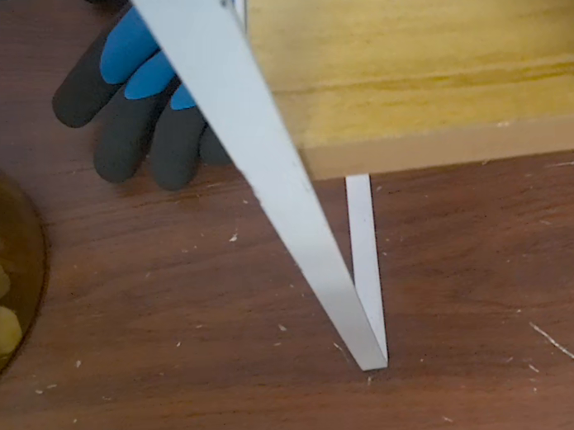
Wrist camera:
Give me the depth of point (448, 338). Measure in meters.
Approximately 0.245 meters.
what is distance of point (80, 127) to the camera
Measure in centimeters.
Approximately 32.8 centimeters.
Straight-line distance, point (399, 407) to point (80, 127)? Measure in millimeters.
Approximately 211 millimeters.
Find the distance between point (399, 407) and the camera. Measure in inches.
Approximately 9.4 inches.
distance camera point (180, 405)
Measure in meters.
Approximately 0.265 meters.
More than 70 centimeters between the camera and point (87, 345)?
Nope.
